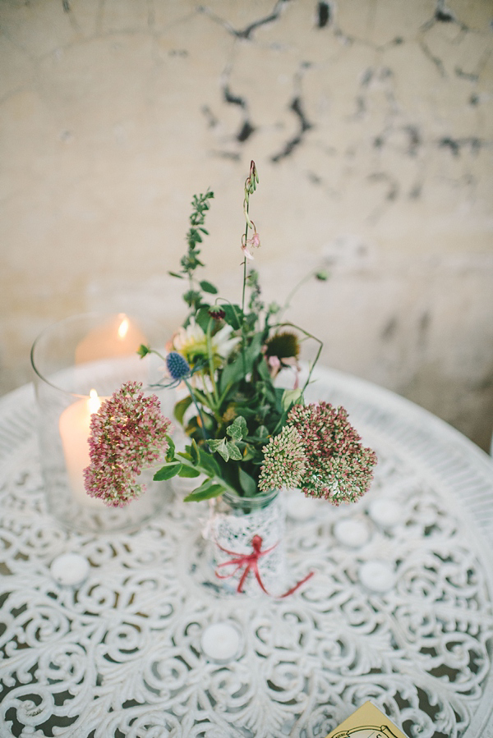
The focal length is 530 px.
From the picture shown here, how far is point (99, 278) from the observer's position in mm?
1232

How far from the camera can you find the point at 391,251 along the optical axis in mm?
1328

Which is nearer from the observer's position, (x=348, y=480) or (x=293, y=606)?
(x=348, y=480)

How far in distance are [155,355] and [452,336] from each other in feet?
3.15

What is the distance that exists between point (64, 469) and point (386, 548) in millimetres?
499

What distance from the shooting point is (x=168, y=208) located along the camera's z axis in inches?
45.9

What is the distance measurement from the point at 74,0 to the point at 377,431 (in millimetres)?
950

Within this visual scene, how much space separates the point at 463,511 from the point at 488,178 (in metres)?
0.81

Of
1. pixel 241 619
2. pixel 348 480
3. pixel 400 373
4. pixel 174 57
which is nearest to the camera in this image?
pixel 348 480

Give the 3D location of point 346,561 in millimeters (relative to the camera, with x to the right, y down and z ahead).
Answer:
(147, 284, 776)

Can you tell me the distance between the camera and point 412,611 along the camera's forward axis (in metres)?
0.71

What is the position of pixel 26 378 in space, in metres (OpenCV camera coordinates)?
(-0.56, 0.02, 1.34)

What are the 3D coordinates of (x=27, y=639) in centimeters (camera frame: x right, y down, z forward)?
(-27, 33, 65)

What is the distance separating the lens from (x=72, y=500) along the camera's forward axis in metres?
0.80

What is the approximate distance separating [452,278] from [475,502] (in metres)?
0.72

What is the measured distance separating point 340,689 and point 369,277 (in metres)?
0.98

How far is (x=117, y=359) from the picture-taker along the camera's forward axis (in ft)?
3.05

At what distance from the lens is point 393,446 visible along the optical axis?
3.22 ft

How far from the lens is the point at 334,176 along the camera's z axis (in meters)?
1.20

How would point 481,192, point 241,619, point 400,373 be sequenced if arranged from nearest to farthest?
point 241,619
point 481,192
point 400,373

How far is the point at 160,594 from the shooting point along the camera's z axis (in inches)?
28.3

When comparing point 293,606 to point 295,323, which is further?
point 295,323

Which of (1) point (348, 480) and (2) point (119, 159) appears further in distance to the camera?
(2) point (119, 159)
